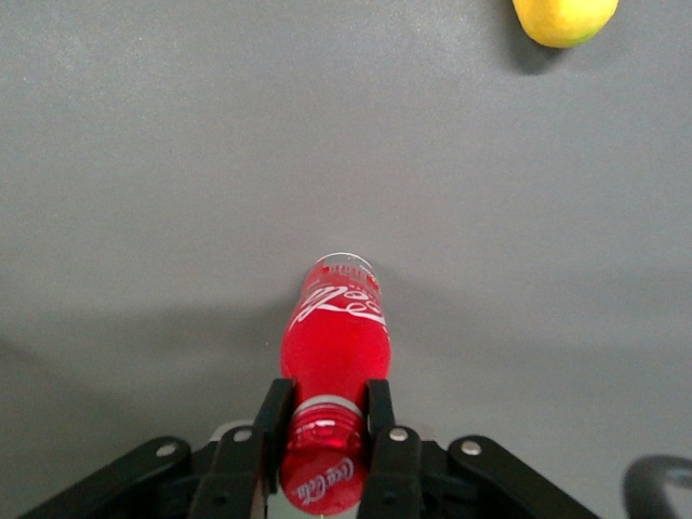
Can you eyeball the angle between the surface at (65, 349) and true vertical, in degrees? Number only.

90

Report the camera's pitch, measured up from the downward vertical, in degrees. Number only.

13

